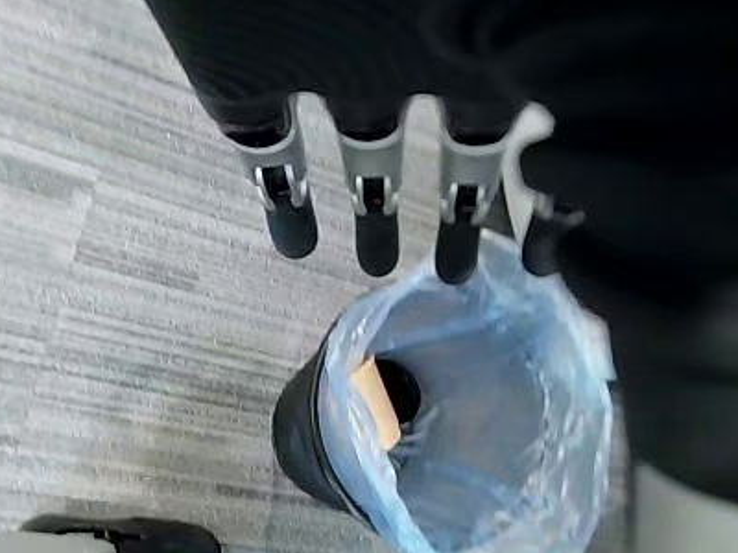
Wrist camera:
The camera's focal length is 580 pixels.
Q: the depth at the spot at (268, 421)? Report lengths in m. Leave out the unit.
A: 0.638
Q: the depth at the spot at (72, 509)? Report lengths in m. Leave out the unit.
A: 0.568
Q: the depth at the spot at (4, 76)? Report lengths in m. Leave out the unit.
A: 0.669
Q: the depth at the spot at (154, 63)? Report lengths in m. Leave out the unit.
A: 0.715
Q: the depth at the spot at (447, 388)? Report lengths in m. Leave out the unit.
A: 0.565
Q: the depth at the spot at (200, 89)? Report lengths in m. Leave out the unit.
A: 0.094
